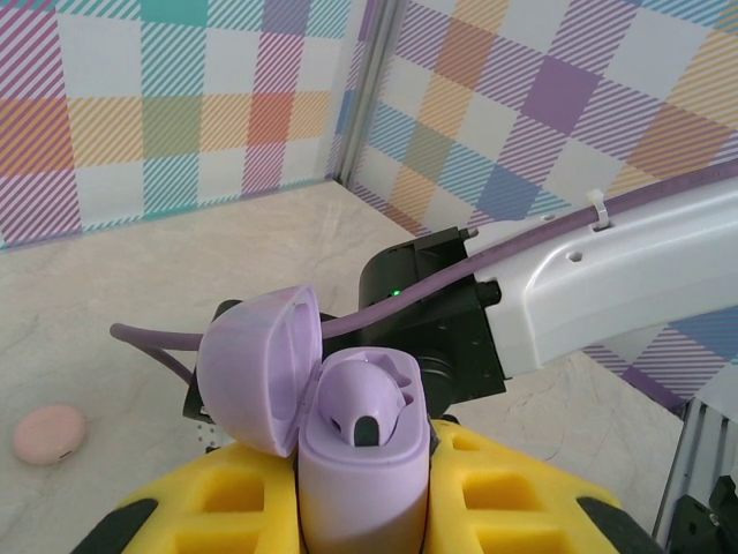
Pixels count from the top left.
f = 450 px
Question: How far away does the spot at (487, 85) sit from the point where this was shot? Round it.
Answer: 74cm

Question: How far from the camera would you say the spot at (359, 330) is? Round it.
Answer: 22cm

Question: Could you estimate how far the lilac charging case @ (363, 473) is from the camera? Round it.
Answer: 6cm

Question: How far back from the lens is the spot at (473, 43)? Round it.
Answer: 73cm

Question: Which has the lower depth value, the spot at (371, 506) or the spot at (330, 283)?
Answer: the spot at (371, 506)

